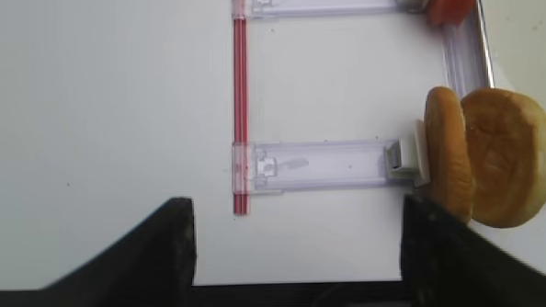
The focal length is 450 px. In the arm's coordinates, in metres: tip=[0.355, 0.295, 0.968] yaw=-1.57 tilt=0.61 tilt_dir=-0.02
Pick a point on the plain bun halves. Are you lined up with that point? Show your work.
Plain bun halves: pixel (492, 159)
Going straight down, the gripper lands at: (290, 230)
Error right in the picture ≈ 0.125 m
Error up in the picture ≈ 0.043 m
Picture right, in the arm's axes = (cos(yaw), sin(yaw)) = (cos(-1.57), sin(-1.57)) = (0.001, -1.000)
Picture up, in the arm's axes = (-sin(yaw), cos(yaw)) = (1.000, 0.001)
Move = error right × picture right + error up × picture up = 0.125 × (0.001, -1.000) + 0.043 × (1.000, 0.001) = (0.043, -0.125) m
Goal = tip + move = (0.355, 0.295) + (0.043, -0.125) = (0.398, 0.170) m
Distance to move = √(0.043² + (-0.125)²) = 0.132 m
Lined up (within 0.02 m)? 0.132 ≥ 0.02, so no
